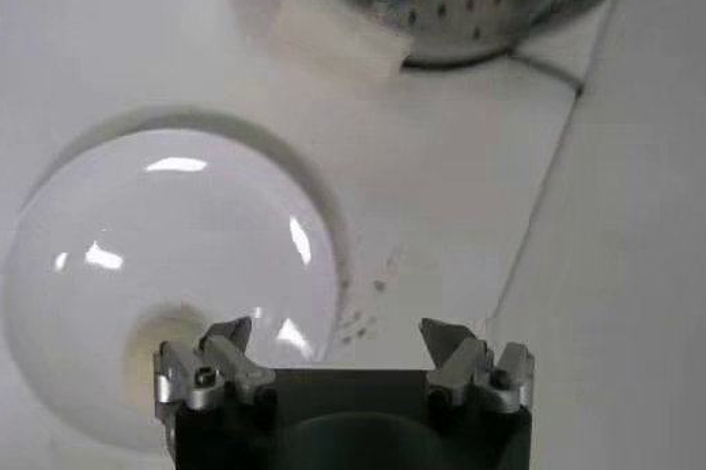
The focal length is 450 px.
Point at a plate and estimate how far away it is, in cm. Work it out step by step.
Location: (120, 227)
Endpoints: (13, 355), (308, 198)
Span in the image = √((308 − 13)² + (355 − 198)²) = 334 px
True span ≈ 31.3 cm
Distance from the camera = focal length × true span ÷ span in the image = 450 × 31.3 ÷ 334 = 42.2 cm
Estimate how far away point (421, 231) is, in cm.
49.7
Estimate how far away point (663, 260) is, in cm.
37.0
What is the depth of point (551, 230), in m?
0.498
